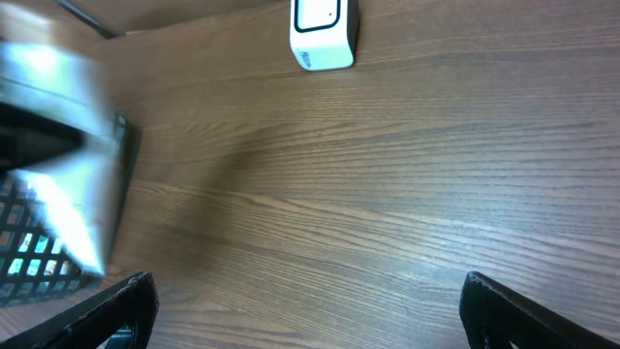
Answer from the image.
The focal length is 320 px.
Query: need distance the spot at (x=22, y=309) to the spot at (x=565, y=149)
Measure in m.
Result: Around 0.962 m.
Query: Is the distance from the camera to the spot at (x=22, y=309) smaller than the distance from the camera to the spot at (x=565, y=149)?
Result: Nope.
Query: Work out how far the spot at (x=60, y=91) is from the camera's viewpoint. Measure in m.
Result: Around 0.248 m.
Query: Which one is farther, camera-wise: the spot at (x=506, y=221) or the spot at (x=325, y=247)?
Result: The spot at (x=325, y=247).
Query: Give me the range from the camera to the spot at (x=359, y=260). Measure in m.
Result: Around 0.381 m.
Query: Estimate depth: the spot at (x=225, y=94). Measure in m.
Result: Around 0.577 m.
